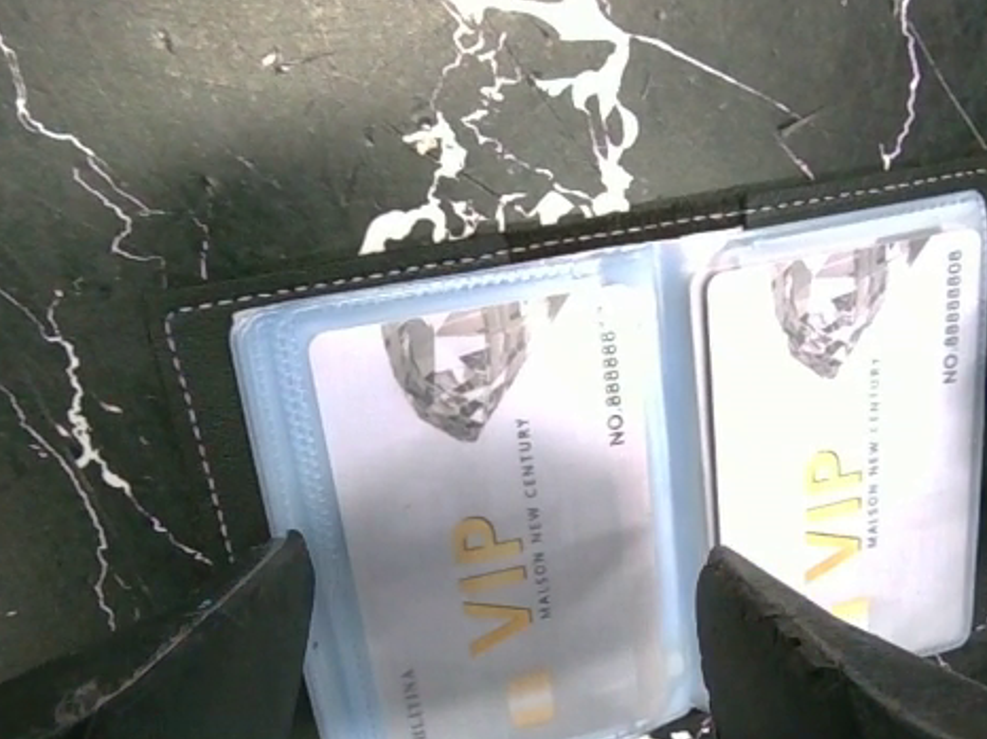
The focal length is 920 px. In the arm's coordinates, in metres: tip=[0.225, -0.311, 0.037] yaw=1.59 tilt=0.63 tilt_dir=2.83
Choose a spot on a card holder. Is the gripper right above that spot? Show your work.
Card holder: at (780, 276)
Going straight down, the gripper lands at: (480, 534)
Offset right in the image ~ 0.052 m
Offset up in the image ~ 0.045 m
Image right, in the arm's axes = (cos(yaw), sin(yaw)) = (cos(1.59), sin(1.59)) = (-0.019, 1.000)
Image up, in the arm's axes = (-sin(yaw), cos(yaw)) = (-1.000, -0.019)
Move = offset right * image right + offset up * image up = 0.052 * (-0.019, 1.000) + 0.045 * (-1.000, -0.019) = (-0.046, 0.051) m
Target = tip + move = (0.225, -0.311) + (-0.046, 0.051) = (0.179, -0.260) m
Length of the move = sqrt((-0.046)**2 + 0.051**2) = 0.069 m
Lined up (within 0.02 m)? 0.069 >= 0.02, so no
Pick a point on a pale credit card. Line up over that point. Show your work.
Pale credit card: at (841, 318)
Going straight down, the gripper lands at: (480, 534)
Offset right in the image ~ 0.064 m
Offset up in the image ~ 0.038 m
Image right, in the arm's axes = (cos(yaw), sin(yaw)) = (cos(1.59), sin(1.59)) = (-0.019, 1.000)
Image up, in the arm's axes = (-sin(yaw), cos(yaw)) = (-1.000, -0.019)
Move = offset right * image right + offset up * image up = 0.064 * (-0.019, 1.000) + 0.038 * (-1.000, -0.019) = (-0.039, 0.063) m
Target = tip + move = (0.225, -0.311) + (-0.039, 0.063) = (0.186, -0.248) m
Length of the move = sqrt((-0.039)**2 + 0.063**2) = 0.074 m
Lined up to begin with (within 0.02 m)? 0.074 >= 0.02, so no
